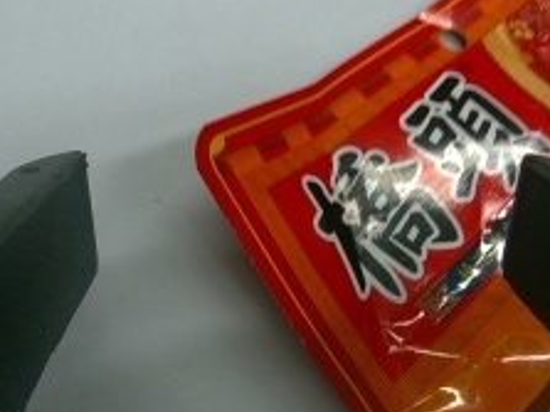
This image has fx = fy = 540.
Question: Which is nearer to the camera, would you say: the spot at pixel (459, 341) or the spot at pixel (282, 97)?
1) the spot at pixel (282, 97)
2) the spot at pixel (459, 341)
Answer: 2

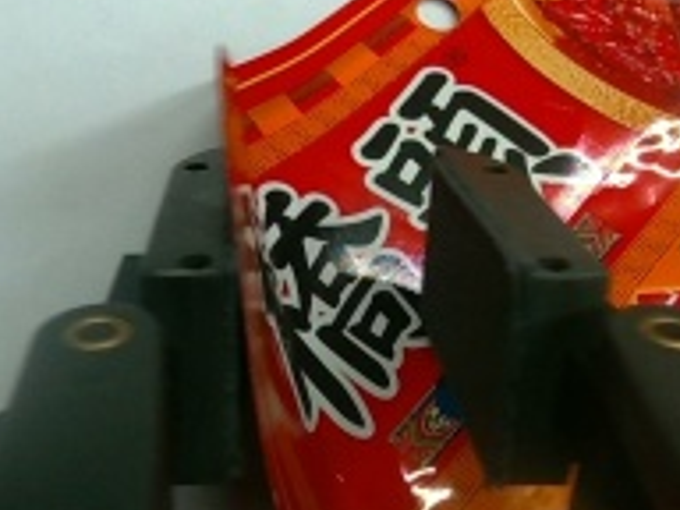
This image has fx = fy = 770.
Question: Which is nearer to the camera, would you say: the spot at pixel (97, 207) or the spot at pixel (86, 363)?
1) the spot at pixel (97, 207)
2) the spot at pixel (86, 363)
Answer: 2

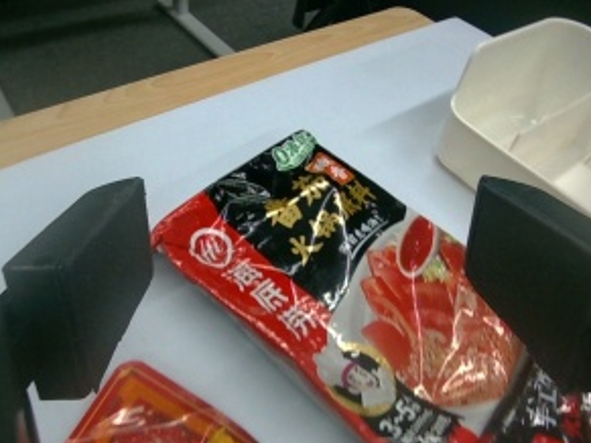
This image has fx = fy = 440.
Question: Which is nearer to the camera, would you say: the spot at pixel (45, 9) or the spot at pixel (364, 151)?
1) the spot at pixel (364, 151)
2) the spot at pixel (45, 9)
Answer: 1

